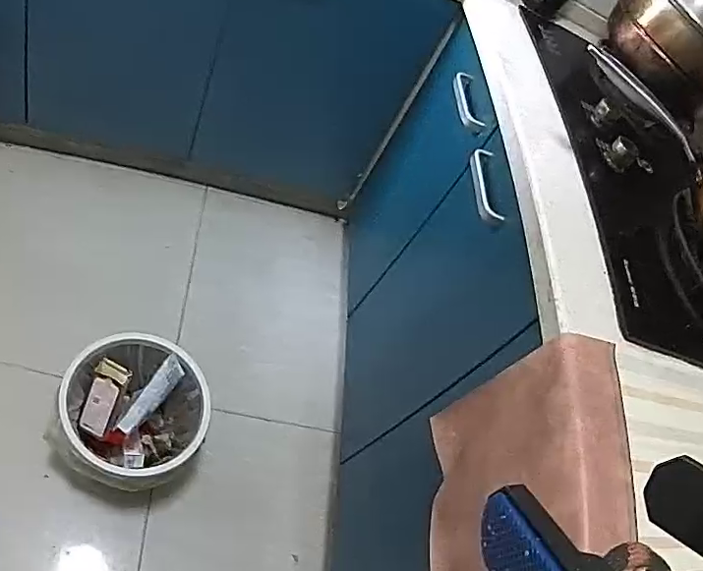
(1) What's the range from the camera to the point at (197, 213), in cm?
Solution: 143.8 centimetres
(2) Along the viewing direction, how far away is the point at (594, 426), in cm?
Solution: 55.1 centimetres
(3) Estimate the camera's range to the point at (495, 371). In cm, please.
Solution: 72.5 centimetres
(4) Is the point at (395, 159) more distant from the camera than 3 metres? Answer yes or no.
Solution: no
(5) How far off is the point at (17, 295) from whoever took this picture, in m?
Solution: 1.139 metres
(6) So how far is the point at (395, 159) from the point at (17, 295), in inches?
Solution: 34.0 inches
